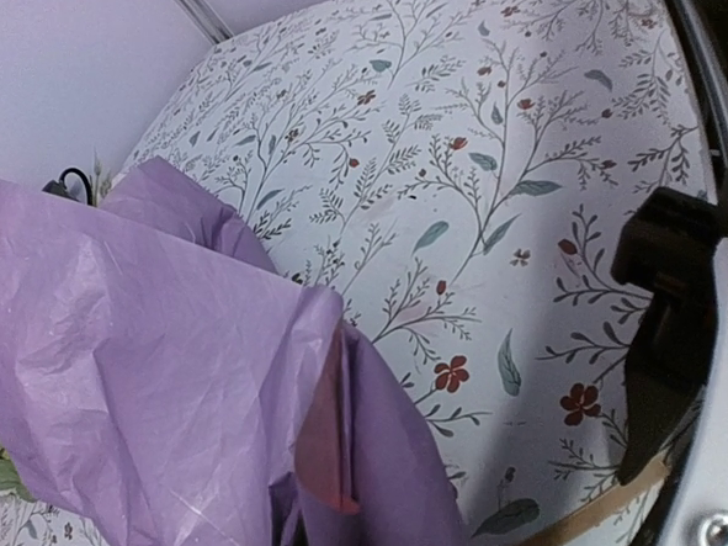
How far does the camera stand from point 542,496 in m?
0.147

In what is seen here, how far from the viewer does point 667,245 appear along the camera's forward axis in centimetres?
8.3

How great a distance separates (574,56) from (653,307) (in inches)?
9.54

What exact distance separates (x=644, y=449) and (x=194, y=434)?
0.164 meters

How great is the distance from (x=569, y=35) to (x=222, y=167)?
34.2 centimetres

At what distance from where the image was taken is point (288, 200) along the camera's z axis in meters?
0.317

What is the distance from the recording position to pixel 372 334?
0.739 feet

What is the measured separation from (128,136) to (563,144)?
640mm

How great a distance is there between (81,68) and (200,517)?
0.672m

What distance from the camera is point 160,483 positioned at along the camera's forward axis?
13.9 centimetres

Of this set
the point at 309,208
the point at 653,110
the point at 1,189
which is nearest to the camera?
the point at 1,189

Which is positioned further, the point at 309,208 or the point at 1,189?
the point at 309,208

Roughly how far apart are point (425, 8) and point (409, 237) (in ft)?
0.987

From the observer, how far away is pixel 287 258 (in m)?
0.285

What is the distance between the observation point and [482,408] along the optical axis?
17.9 centimetres

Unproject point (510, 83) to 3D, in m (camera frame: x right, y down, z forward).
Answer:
(0.108, -0.138, 0.274)

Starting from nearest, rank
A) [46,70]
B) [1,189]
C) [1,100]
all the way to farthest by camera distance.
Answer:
[1,189], [1,100], [46,70]

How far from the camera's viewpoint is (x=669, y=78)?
0.693ft

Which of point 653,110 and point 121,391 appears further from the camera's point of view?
point 653,110

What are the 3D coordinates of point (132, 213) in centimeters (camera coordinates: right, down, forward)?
(-14.8, -3.8, 23.9)

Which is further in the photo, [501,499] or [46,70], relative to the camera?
[46,70]

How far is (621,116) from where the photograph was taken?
0.712ft

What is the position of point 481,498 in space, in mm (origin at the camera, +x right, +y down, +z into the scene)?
(51, 97, 158)
